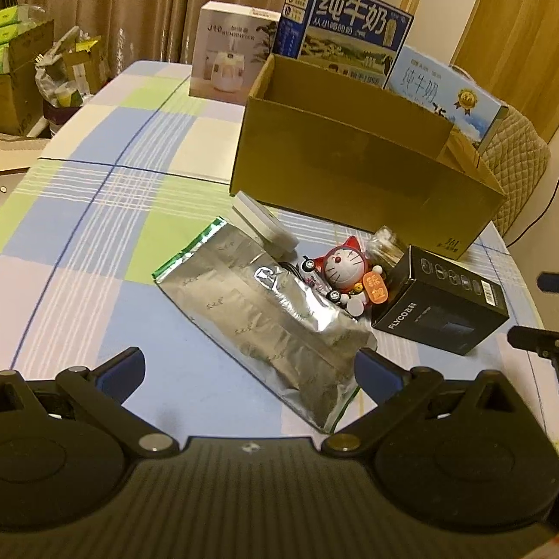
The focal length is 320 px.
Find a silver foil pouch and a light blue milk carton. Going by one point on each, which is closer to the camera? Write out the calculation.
Silver foil pouch: at (279, 329), depth: about 22.8 cm
Light blue milk carton: at (420, 78), depth: about 54.4 cm
Comparison: 22.8 < 54.4
Answer: silver foil pouch
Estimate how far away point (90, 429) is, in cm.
5.9
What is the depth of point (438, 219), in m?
0.344
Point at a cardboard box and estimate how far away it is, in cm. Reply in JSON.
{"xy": [336, 148], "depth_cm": 30.1}
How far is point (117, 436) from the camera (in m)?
0.060
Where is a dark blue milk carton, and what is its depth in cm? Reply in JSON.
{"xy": [355, 39], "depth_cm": 43.1}
